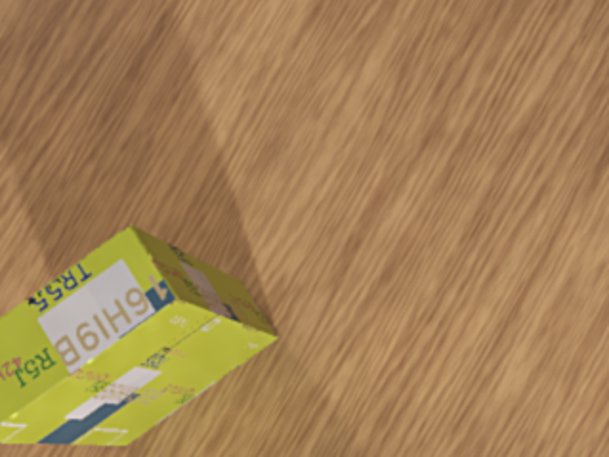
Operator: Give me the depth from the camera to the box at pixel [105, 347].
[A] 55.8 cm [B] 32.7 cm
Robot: A
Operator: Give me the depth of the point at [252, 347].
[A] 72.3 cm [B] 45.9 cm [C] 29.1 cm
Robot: A
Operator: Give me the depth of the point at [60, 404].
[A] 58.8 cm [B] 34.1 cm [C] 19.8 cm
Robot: A
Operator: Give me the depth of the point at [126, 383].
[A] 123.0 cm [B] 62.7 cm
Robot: B
